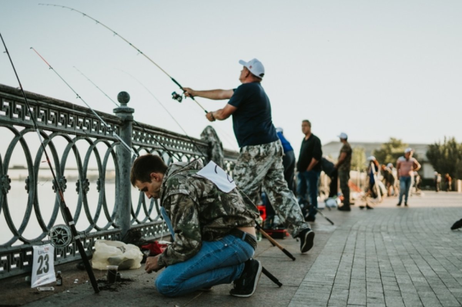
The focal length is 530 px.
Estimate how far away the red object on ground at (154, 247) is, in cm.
600.4
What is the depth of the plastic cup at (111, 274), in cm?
452.0
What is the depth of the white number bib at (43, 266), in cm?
443.8
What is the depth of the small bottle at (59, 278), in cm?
443.8
